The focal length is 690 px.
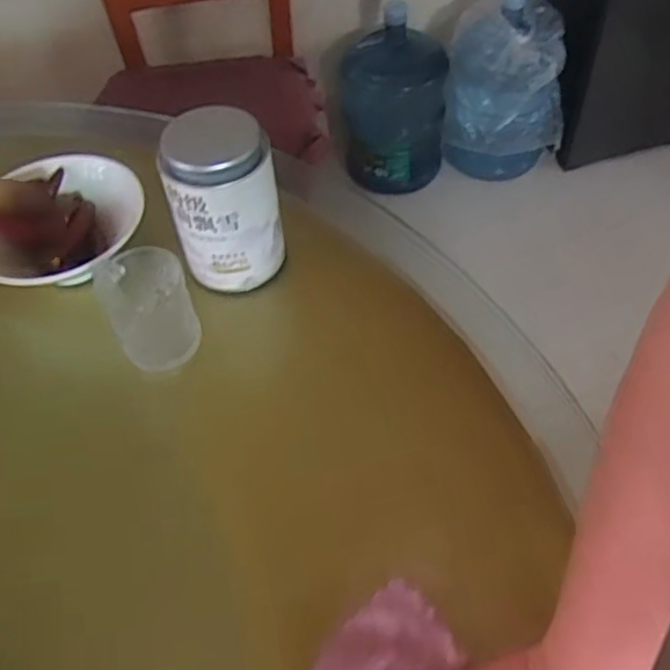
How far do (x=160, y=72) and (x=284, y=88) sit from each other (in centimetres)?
29.9

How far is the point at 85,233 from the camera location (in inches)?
27.77

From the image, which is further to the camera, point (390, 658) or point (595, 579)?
point (390, 658)

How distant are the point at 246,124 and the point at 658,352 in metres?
0.410

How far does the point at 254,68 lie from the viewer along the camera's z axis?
5.006 feet

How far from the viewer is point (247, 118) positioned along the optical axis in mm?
621

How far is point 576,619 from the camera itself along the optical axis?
43.4 cm

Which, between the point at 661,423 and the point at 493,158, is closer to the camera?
the point at 661,423

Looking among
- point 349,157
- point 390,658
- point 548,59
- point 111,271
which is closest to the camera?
point 390,658

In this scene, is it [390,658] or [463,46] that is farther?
[463,46]

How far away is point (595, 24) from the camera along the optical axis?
55.96 inches

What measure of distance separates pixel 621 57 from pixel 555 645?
1.460 m

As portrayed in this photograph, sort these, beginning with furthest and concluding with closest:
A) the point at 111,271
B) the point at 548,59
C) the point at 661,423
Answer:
1. the point at 548,59
2. the point at 111,271
3. the point at 661,423

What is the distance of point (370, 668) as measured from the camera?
0.481 m

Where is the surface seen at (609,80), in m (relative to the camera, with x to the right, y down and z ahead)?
(0.639, -0.595, 1.569)

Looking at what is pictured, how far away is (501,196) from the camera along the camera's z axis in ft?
5.950

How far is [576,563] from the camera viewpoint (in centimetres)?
43.3

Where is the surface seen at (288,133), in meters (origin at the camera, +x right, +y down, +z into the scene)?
(-0.121, -0.518, 1.730)

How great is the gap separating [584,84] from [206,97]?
87.2 cm

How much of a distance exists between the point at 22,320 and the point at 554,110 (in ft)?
4.303

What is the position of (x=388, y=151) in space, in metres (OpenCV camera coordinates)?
(0.135, -0.462, 1.693)

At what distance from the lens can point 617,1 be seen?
138.1 cm

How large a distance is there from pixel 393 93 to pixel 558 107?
0.386 m
